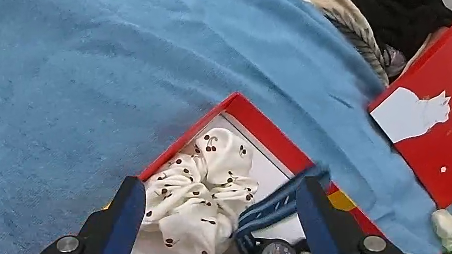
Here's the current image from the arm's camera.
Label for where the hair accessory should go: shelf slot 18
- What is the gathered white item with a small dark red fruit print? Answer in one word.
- Scrunchie
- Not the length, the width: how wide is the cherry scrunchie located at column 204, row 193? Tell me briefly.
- Approximately 5.3 cm.
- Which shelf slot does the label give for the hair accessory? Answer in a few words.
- Shelf slot 18
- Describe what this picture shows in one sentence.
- A dark two-fingered gripper is over an open red-edged box holding a white scrunchie with a cherry print and a dark blue striped item, all on a blue cloth.
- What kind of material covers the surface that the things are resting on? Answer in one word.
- Cloth
